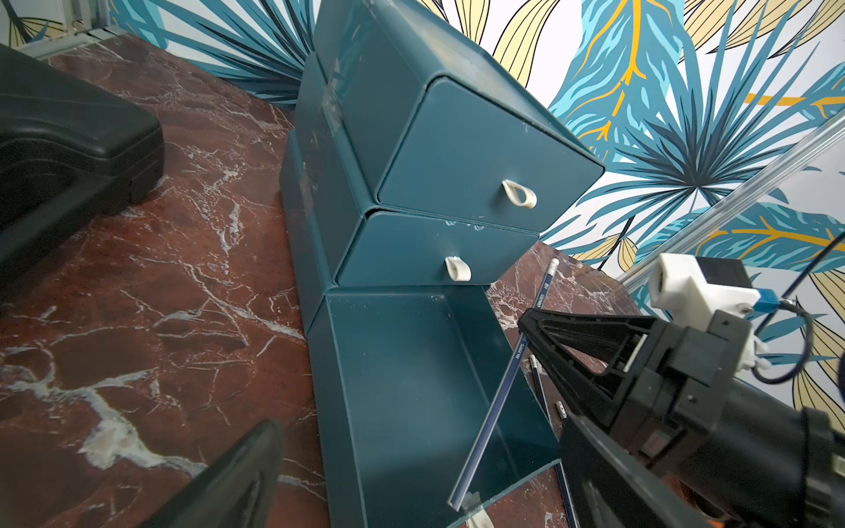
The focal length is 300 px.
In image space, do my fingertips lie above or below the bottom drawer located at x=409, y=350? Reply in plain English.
In the frame, the fingertips are below the bottom drawer located at x=409, y=350.
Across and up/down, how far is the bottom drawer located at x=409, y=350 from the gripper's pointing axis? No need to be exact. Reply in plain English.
The alignment correction needed for the bottom drawer located at x=409, y=350 in the end effector's frame is 1 centimeter to the left and 13 centimeters down.
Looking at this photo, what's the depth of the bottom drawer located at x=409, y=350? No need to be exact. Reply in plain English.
The camera's distance to the bottom drawer located at x=409, y=350 comes out to 31 centimeters.
